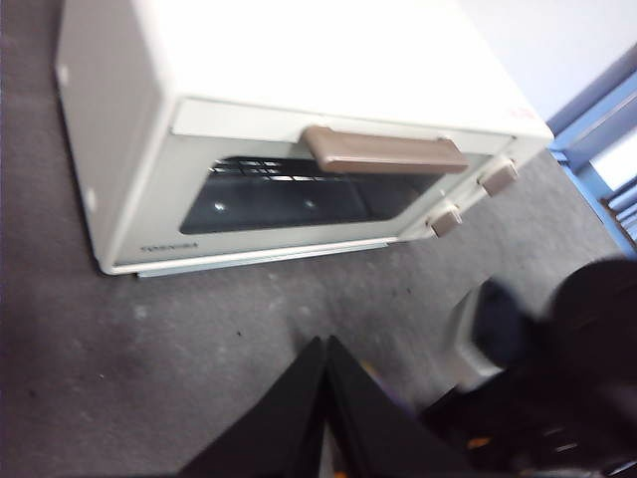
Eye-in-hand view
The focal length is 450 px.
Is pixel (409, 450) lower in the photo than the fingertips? Yes.
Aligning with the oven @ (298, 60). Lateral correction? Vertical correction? Left 17 mm / up 76 mm.
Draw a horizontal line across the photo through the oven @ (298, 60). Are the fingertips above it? No.
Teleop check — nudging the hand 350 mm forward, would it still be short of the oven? No.
